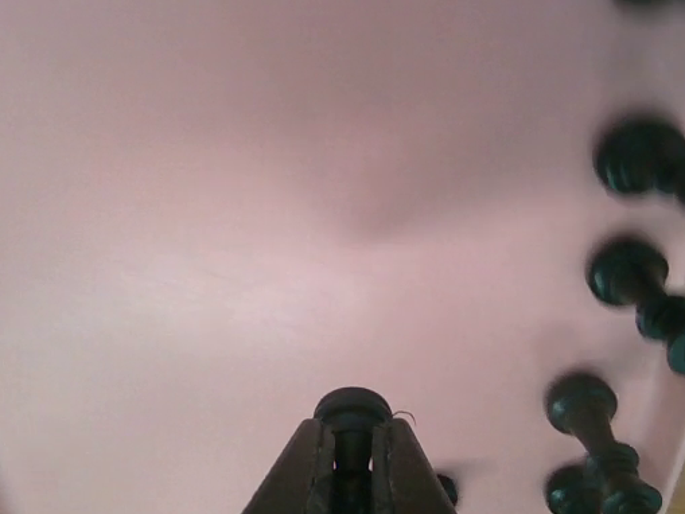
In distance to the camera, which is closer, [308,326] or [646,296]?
[646,296]

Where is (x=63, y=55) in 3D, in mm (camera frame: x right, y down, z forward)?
(-63, -46, 120)

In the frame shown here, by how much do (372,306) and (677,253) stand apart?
8.0 cm

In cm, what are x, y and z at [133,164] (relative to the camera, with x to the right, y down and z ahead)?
(-5.1, -2.3, 13.1)

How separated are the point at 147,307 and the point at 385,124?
0.082 metres

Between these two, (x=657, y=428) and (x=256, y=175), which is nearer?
(x=256, y=175)

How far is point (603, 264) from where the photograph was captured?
5.15 inches

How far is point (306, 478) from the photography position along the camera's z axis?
6.9cm

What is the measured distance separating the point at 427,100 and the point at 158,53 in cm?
6.2

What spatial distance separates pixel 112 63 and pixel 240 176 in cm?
3.8

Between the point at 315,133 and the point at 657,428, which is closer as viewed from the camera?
the point at 315,133

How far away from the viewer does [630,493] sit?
11.9 centimetres

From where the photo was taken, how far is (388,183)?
0.130 meters

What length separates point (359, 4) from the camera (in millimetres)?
113

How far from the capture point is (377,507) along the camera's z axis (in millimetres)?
66

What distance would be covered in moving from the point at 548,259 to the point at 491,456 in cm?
7.0

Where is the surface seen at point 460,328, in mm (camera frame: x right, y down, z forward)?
(33, 20, 146)

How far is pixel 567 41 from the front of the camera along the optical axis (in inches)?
4.49

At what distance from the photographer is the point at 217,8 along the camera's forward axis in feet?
0.377

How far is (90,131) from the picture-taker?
12.7 cm

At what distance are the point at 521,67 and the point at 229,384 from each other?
11.6cm
